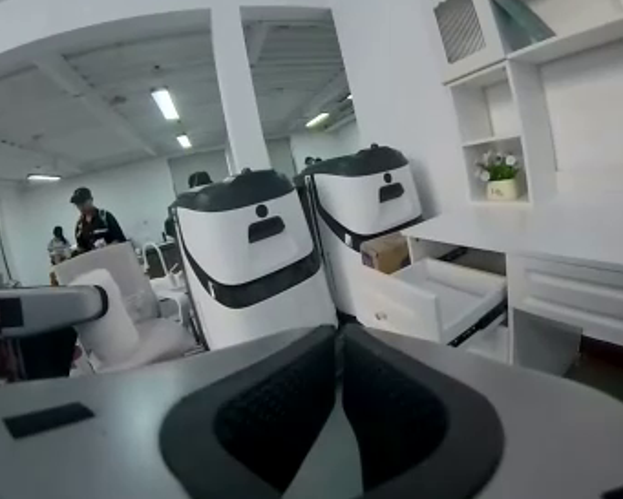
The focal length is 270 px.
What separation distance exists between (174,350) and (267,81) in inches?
152.57

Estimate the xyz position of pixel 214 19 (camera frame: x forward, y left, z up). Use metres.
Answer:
(1.517, 0.745, 1.591)

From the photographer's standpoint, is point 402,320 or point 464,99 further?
point 464,99

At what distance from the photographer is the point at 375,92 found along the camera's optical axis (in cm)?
166.2

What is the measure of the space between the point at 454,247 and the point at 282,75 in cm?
381.7

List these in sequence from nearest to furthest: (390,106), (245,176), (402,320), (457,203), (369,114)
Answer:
(402,320)
(245,176)
(457,203)
(390,106)
(369,114)

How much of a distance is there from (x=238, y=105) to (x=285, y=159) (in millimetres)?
3116

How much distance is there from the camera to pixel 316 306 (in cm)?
132.7

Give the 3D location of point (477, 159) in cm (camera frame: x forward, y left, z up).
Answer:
(93.4, -65.8, 33.9)

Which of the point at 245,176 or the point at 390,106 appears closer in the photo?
the point at 245,176

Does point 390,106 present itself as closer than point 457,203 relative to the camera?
No

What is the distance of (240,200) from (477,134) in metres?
1.014

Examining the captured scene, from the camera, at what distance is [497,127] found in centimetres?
96.3

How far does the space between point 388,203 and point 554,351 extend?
96.2 cm

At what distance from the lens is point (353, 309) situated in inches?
56.18

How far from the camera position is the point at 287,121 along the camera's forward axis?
459.7 centimetres

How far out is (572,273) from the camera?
0.417 m

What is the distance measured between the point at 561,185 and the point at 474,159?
14.21 inches

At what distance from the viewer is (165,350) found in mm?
1224

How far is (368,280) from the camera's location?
0.744m

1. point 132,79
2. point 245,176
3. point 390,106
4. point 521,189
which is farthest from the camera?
point 132,79

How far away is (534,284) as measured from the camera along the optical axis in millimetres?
512

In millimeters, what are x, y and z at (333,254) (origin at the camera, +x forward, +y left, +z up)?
(1428, -112, -30)
